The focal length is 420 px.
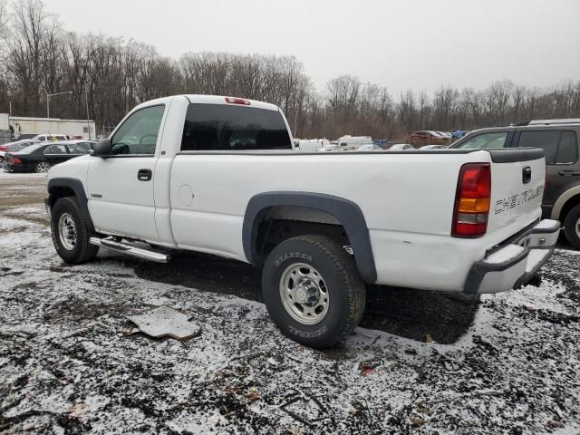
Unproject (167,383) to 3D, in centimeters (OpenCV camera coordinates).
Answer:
(-80, 108, 273)

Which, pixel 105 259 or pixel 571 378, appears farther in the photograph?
pixel 105 259

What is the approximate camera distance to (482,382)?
110 inches

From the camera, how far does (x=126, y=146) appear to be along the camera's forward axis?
4598mm

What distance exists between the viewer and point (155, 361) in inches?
118

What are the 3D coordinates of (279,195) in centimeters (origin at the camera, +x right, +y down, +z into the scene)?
(-8, -17, 317)

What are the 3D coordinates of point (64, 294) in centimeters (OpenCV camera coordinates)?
(-232, 79, 432)

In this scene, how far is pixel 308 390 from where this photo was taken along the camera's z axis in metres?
2.69

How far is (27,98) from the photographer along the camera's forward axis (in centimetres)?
6906

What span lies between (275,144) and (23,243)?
456 cm

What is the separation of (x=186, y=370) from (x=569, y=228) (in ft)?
19.9

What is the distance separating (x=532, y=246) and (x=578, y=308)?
3.98 ft

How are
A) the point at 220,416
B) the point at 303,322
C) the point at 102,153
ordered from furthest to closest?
the point at 102,153 → the point at 303,322 → the point at 220,416

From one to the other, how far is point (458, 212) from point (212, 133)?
9.00 feet

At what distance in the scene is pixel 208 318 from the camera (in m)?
3.75

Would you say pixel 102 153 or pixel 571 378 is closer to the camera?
pixel 571 378

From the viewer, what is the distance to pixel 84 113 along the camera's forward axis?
75625mm

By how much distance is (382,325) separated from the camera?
363cm

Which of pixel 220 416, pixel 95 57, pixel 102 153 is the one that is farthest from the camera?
pixel 95 57

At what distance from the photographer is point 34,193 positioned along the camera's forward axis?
13.5m

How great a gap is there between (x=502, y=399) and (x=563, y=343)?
1139mm

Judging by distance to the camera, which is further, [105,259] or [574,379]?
[105,259]

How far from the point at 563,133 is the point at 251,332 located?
5.79m
